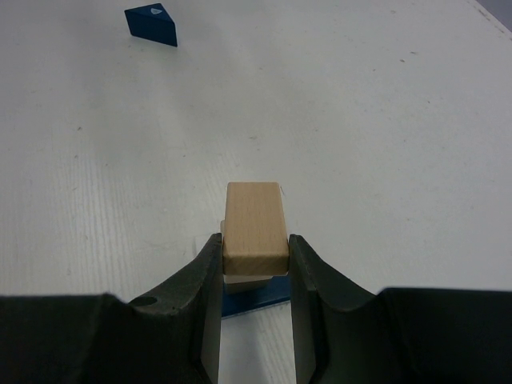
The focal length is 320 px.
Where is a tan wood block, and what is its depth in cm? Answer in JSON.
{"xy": [255, 224], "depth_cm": 15.2}
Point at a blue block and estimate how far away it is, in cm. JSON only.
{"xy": [261, 300], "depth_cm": 21.6}
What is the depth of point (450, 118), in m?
0.351
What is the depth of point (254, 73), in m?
0.347
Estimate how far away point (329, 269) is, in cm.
9.9
